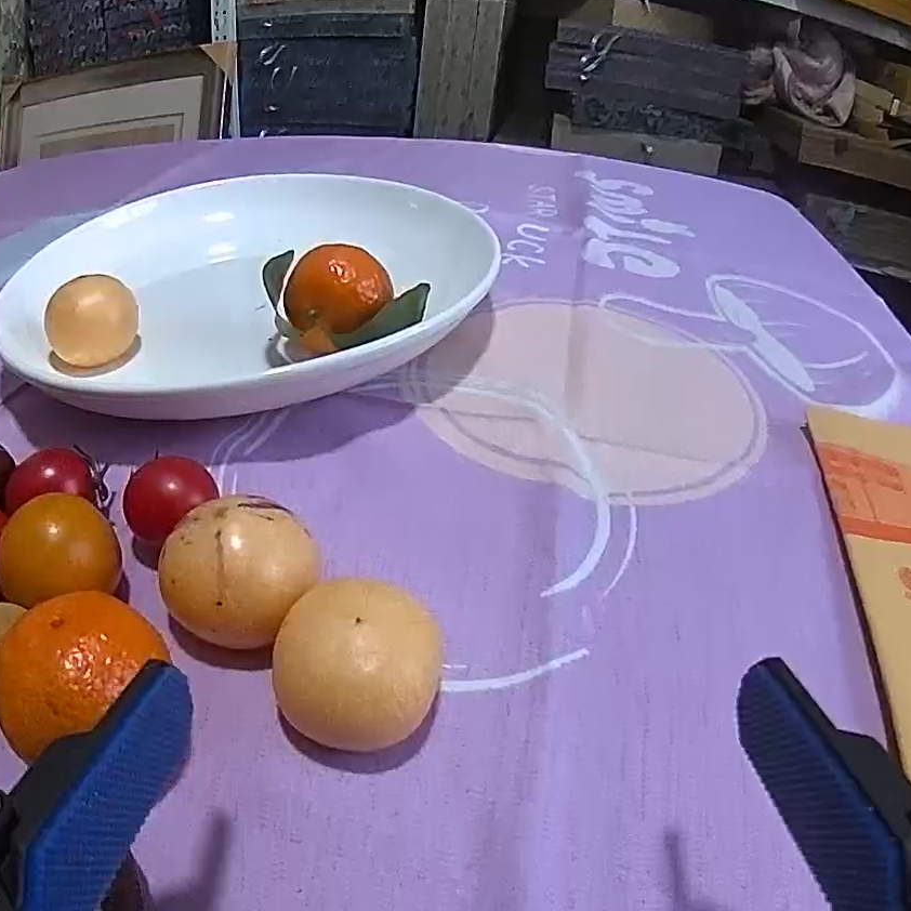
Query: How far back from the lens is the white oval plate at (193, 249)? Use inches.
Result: 15 inches
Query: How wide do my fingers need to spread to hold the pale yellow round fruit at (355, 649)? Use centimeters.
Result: 4 centimeters
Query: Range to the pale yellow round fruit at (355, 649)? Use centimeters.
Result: 15 centimeters
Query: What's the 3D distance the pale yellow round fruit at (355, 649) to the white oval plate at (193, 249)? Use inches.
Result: 13 inches
